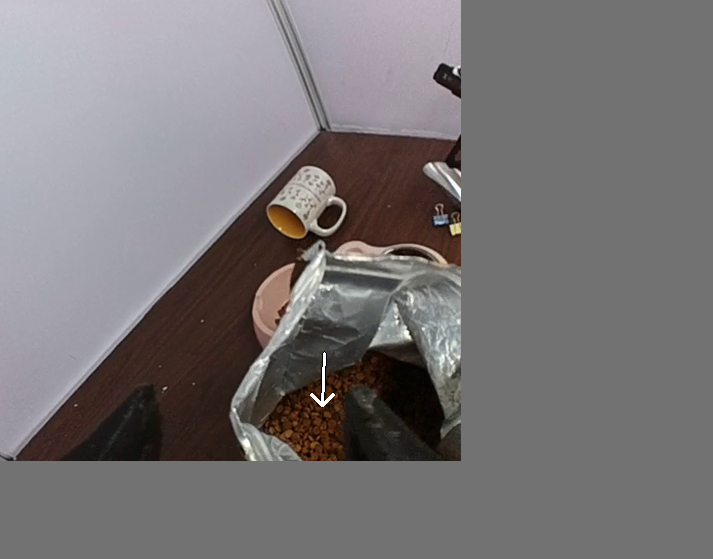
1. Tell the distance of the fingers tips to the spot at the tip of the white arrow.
Looks like 0.199m.
